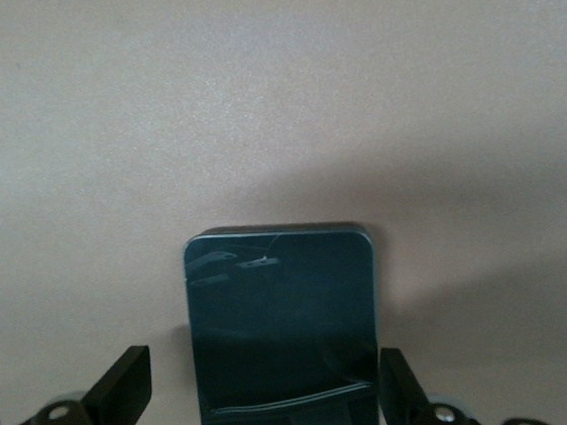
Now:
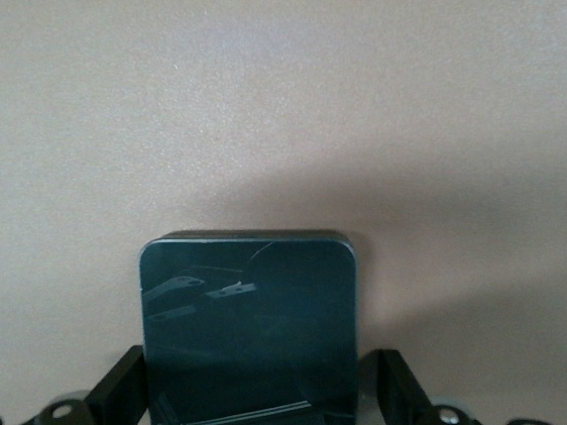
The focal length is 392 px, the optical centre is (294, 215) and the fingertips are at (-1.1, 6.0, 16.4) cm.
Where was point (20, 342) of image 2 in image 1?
[81, 329]
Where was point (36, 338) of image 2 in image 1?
[95, 325]
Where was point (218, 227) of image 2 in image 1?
[249, 223]
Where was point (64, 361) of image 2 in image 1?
[119, 345]
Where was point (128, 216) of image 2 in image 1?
[170, 216]
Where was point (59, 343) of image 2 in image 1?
[114, 329]
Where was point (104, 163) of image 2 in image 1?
[147, 170]
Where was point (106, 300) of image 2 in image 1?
[154, 290]
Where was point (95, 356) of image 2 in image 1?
[145, 340]
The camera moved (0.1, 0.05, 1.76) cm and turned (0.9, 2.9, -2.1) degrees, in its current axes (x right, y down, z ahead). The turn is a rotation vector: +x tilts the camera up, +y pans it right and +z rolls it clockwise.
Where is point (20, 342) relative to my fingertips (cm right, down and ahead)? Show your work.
In image 1: (81, 329)
Lens distortion: small
Corrected for the turn = (81, 329) rotated by (-0.9, -2.9, 2.1) degrees = (49, 331)
Parallax in x = 49 - 20 = 29 px
Pixels from centre = 49 - 294 = -245 px
Depth = (focal length * move right - pixels from centre * move ahead) / parallax = (392 * 0.1 - (-245) * 1.76) / 29 = (39.2 - (-431.2)) / 29 = 470.4 / 29 = 16.2 cm
Right of the camera ~ -11.5 cm
Down from the camera ~ 5.3 cm
From the fingertips = (right, down, depth) - fingertips = (-11.5, 5.3, 16.2) - (-1.1, 6.0, 16.4) = (-10.4, -0.7, -0.2) cm
Would the fingertips close on that exact spot? no
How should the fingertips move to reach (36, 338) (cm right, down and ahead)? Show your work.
In image 1: (95, 325)
Lens distortion: small
Corrected for the turn = (95, 325) rotated by (-0.9, -2.9, 2.1) degrees = (64, 327)
Parallax in x = 64 - 36 = 28 px
Pixels from centre = 64 - 294 = -230 px
Depth = (focal length * move right - pixels from centre * move ahead) / parallax = (392 * 0.1 - (-230) * 1.76) / 28 = (39.2 - (-404.8)) / 28 = 444 / 28 = 15.9 cm
Right of the camera ~ -10.6 cm
Down from the camera ~ 5.1 cm
From the fingertips = (right, down, depth) - fingertips = (-10.6, 5.1, 15.9) - (-1.1, 6.0, 16.4) = (-9.5, -0.9, -0.5) cm
Would the fingertips close on that exact spot? no
